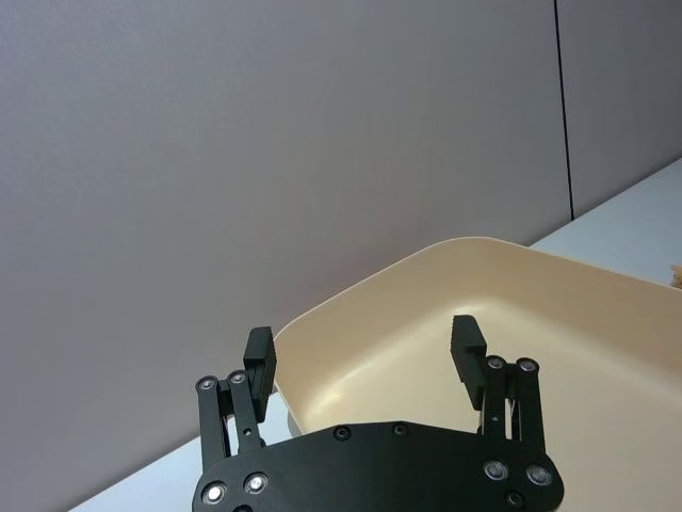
farther item, pixel <84, 117> vs pixel <567, 124>:
Pixel <567, 124>
lens-to-pixel <195, 160> distance:
32.3 centimetres
larger camera distance pixel <518, 264> or pixel <556, 68>:
Pixel <556, 68>
far object pixel <380, 237> vs pixel <307, 75>:
Pixel <380, 237>
distance between pixel <567, 124> and pixel <556, 68>:
7.1 centimetres
